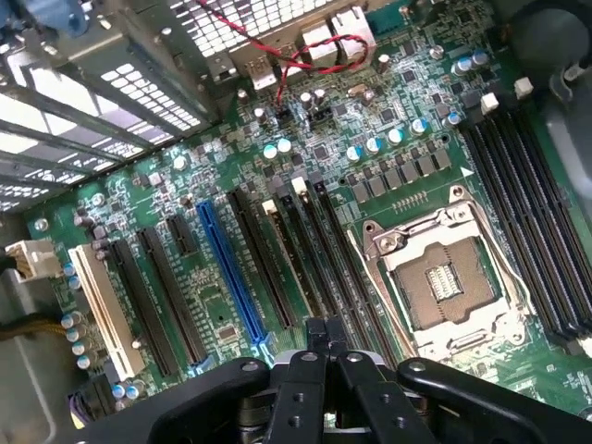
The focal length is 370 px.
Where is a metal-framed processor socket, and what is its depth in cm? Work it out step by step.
Pixel: (439, 282)
Endpoints: (423, 215), (472, 346)
Apparent size = √((472 − 423)² + (346 − 215)²) = 140 px
True size ≈ 8.3 cm
Depth = focal length × true size ÷ apparent size = 370 × 8.3 ÷ 140 = 21.9 cm
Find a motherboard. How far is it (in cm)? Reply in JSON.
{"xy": [177, 194], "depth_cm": 22.8}
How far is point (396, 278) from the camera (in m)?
0.217
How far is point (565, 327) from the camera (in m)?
0.209
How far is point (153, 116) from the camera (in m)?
0.178
